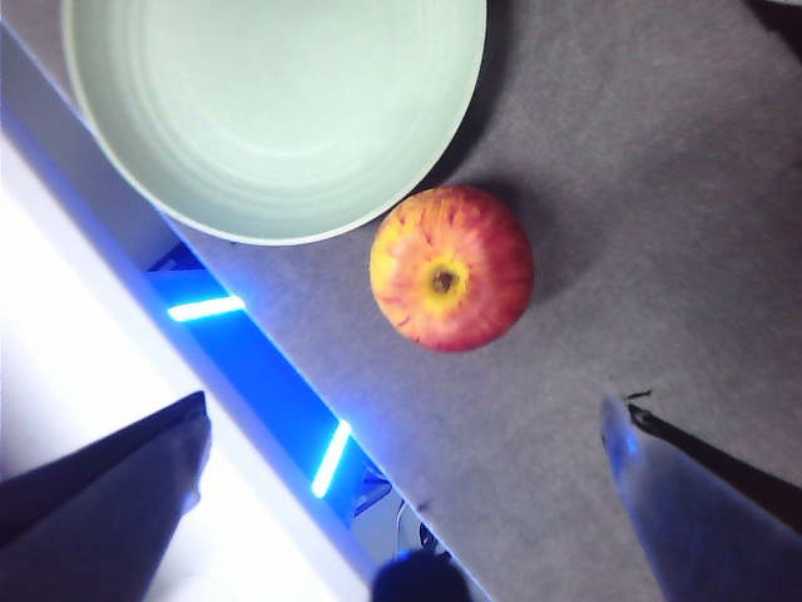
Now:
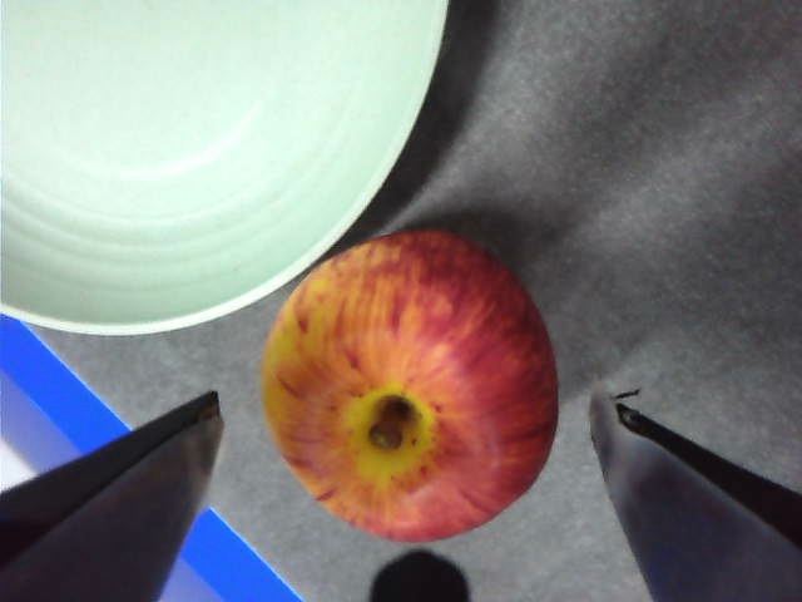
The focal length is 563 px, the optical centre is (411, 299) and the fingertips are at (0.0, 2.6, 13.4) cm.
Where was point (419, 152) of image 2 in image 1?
[457, 146]
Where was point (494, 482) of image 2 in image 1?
[498, 307]
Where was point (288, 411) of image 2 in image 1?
[391, 268]
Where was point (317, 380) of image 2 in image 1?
[408, 249]
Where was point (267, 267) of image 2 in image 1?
[362, 210]
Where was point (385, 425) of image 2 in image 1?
[440, 282]
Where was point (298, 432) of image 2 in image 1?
[395, 280]
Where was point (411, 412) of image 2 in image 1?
[454, 276]
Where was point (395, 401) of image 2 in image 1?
[445, 272]
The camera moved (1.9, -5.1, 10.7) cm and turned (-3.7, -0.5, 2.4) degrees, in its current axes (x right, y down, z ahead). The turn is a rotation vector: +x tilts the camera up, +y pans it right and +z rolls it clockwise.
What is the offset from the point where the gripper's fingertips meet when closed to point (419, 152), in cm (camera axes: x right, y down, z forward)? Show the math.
Match in image 1: (457, 146)
Lens distortion: small
With the camera's turn undone = (457, 146) rotated by (3.7, 0.5, -2.4) degrees = (456, 104)
Parallax in y = 104 - 152 = -48 px
Pixels from centre = 104 - 299 = -195 px
Depth = (focal length * move down - pixels from centre * move ahead) / parallax = (563 * (-5.1) - (-195) * 10.7) / (-48) = (-2871.3 - (-2086.5)) / (-48) = -784.8 / (-48) = 16.3 cm
Right of the camera = (x - centre x) * depth / focal length = (419 - 411) * 16.3 / 563 = 0.2 cm
Down from the camera = (y - centre y) * depth / focal length = (152 - 299) * 16.3 / 563 = -4.3 cm
From the fingertips = (right, down, depth) - fingertips = (0.2, -4.3, 16.3) - (0.0, 2.6, 13.4) = (0.2, -6.9, 2.9) cm
Is that point where the fingertips would close? no
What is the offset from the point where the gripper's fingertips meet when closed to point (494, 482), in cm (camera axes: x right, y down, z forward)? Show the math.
Match in image 1: (498, 307)
Lens distortion: small
With the camera's turn undone = (498, 307) rotated by (3.7, 0.5, -2.4) degrees = (503, 267)
Parallax in y = 267 - 482 = -215 px
Pixels from centre = 267 - 299 = -32 px
Depth = (focal length * move down - pixels from centre * move ahead) / parallax = (563 * (-5.1) - (-32) * 10.7) / (-215) = (-2871.3 - (-342.4)) / (-215) = -2528.9 / (-215) = 11.8 cm
Right of the camera = (x - centre x) * depth / focal length = (494 - 411) * 11.8 / 563 = 1.7 cm
Down from the camera = (y - centre y) * depth / focal length = (482 - 299) * 11.8 / 563 = 3.8 cm
From the fingertips = (right, down, depth) - fingertips = (1.7, 3.8, 11.8) - (0.0, 2.6, 13.4) = (1.7, 1.2, -1.6) cm
Is that point where the fingertips would close? yes
